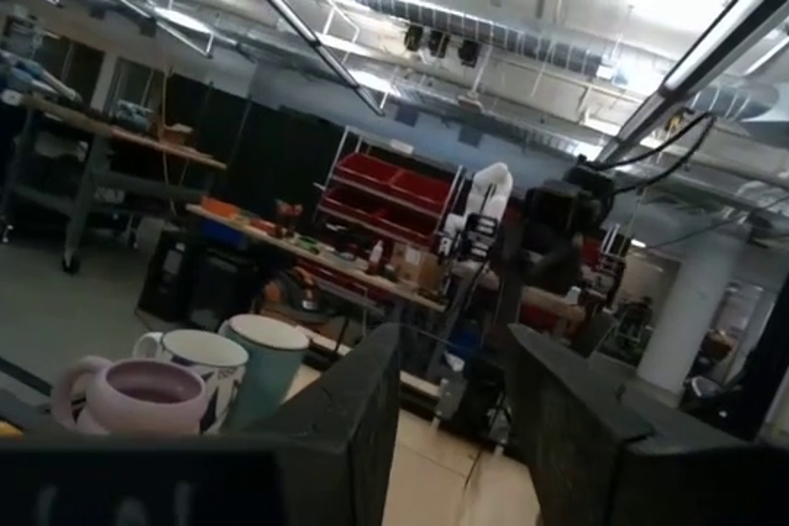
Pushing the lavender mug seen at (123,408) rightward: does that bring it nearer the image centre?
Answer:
Yes
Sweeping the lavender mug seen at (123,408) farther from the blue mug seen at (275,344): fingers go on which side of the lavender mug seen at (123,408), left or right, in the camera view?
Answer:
Right
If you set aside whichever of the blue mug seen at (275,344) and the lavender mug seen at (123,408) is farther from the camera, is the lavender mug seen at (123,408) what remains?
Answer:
Yes
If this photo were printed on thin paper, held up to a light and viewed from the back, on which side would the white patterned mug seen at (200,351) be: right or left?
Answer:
Right
